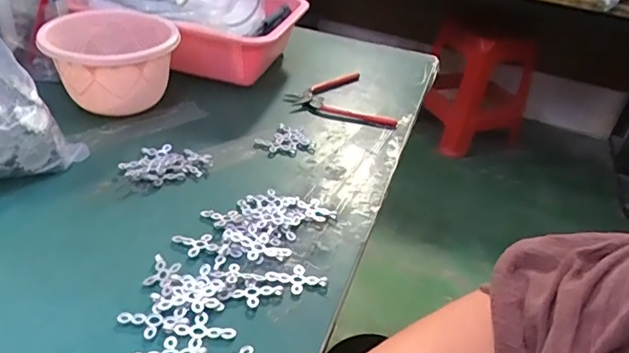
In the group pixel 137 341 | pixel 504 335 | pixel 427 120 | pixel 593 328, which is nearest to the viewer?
pixel 593 328

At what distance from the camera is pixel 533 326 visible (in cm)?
27.6

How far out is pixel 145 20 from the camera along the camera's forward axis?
2.001ft

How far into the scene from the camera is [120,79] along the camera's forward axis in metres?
0.54

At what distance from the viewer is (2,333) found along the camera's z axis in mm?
349

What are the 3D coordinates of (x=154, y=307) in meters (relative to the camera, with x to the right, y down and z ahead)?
(-0.117, 0.095, 0.366)

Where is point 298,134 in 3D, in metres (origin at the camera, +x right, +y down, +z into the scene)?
(-0.018, -0.049, 0.583)

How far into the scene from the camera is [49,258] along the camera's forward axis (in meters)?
0.42

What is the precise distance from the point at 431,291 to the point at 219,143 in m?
1.05

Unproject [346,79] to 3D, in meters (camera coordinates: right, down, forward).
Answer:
(0.045, -0.137, 0.713)

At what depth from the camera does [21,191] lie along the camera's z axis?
0.48 metres

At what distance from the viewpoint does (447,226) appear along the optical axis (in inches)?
62.94

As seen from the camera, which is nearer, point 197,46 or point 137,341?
point 137,341

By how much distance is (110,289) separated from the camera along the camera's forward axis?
1.279 ft

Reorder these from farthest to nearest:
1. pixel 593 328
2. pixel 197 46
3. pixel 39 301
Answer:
1. pixel 197 46
2. pixel 39 301
3. pixel 593 328

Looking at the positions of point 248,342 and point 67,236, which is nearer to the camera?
point 248,342

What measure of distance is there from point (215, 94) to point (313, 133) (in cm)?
14.8

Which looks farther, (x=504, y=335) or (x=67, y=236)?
(x=67, y=236)

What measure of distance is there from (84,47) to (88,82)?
8.7 centimetres

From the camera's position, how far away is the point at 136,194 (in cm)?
48.3

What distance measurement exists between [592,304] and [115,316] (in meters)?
0.30

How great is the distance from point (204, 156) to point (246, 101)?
0.472ft

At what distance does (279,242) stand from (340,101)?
29.7 cm
